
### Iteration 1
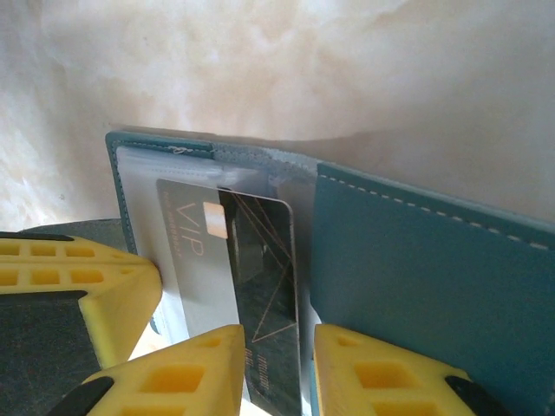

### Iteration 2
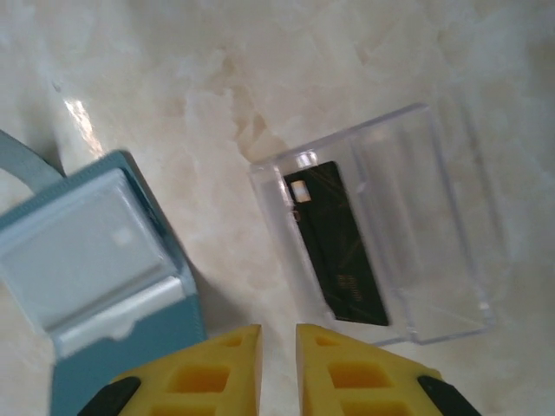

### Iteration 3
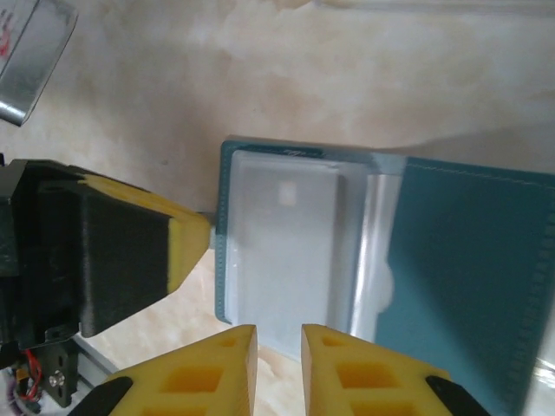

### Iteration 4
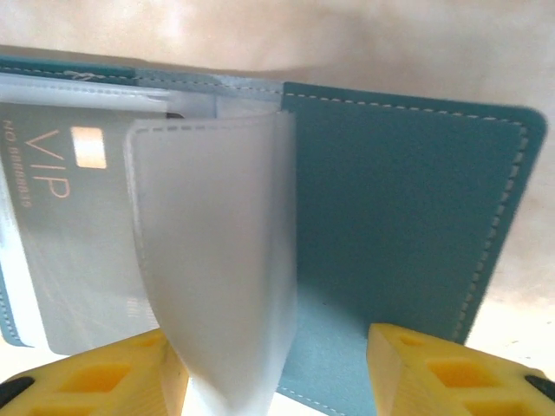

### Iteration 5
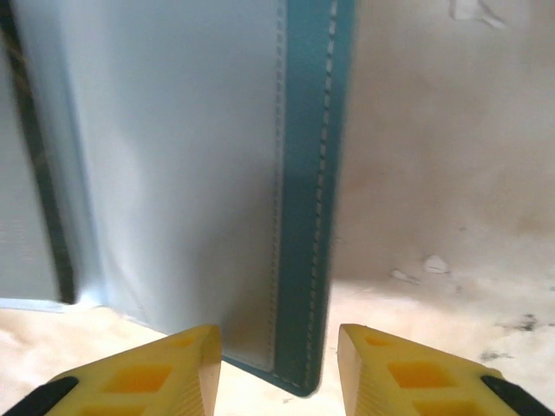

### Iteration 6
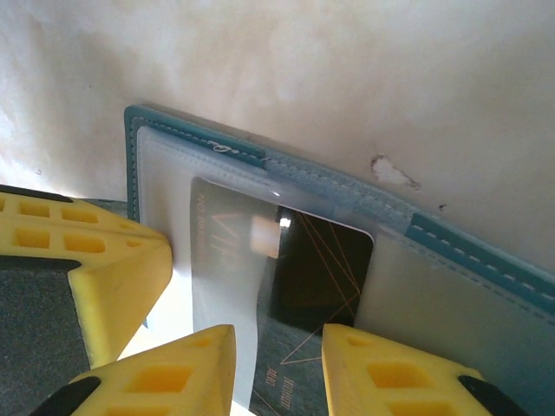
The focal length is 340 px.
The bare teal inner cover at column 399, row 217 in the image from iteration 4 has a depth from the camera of 8.4 cm.
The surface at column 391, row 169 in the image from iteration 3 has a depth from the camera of 13.7 cm.
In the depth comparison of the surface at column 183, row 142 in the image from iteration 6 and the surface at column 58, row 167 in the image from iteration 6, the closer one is the surface at column 183, row 142 in the image from iteration 6.
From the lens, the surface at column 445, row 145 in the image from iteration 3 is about 13.1 cm away.
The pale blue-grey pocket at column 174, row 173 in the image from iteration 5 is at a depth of 9.0 cm.
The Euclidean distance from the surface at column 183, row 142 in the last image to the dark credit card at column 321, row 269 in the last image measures 5.6 cm.
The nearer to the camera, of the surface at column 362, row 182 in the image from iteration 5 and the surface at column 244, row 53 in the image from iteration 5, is the surface at column 244, row 53 in the image from iteration 5.
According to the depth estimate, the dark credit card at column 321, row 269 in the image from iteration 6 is 8.7 cm from the camera.
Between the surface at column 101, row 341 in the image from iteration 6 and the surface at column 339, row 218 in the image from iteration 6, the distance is 6.9 cm.
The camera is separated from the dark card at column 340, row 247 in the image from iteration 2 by 16.9 cm.
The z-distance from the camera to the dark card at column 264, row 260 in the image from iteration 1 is 9.6 cm.
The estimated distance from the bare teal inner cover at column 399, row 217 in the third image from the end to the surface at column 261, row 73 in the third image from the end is 5.3 cm.
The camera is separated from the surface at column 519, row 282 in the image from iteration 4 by 10.9 cm.
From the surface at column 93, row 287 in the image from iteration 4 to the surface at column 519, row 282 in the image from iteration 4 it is 13.7 cm.
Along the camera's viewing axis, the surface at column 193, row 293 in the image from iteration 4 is 7.5 cm out.
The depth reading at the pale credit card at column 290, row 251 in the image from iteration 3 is 15.8 cm.
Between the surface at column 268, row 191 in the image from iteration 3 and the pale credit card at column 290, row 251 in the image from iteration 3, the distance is 3.0 cm.
